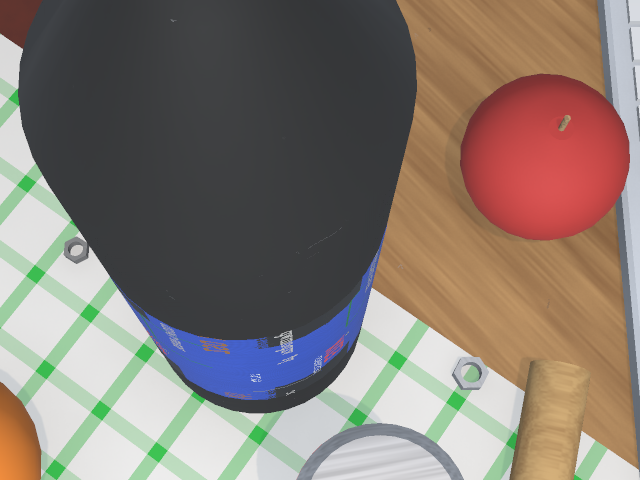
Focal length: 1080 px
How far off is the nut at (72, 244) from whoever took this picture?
~46.6 cm
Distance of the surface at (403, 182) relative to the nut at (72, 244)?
~14.7 cm
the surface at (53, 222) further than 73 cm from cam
no
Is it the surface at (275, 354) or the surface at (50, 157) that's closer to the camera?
the surface at (50, 157)
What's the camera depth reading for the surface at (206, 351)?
~32.2 cm
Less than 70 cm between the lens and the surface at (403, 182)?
yes
